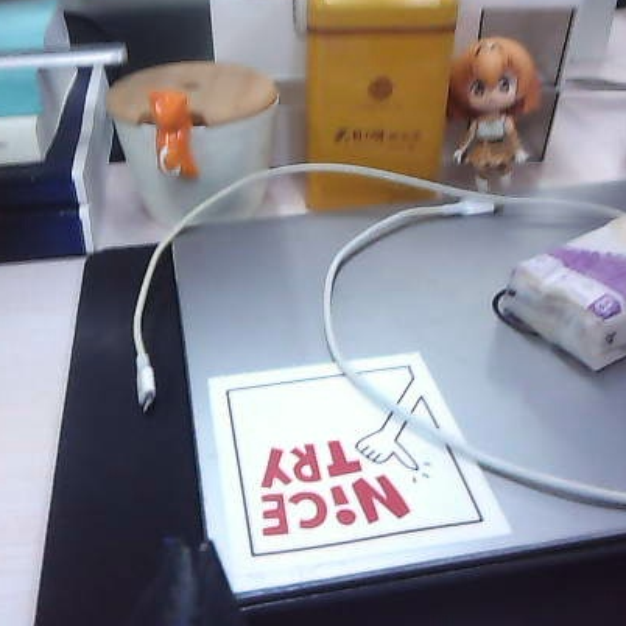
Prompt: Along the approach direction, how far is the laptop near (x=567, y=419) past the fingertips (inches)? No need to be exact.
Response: 6

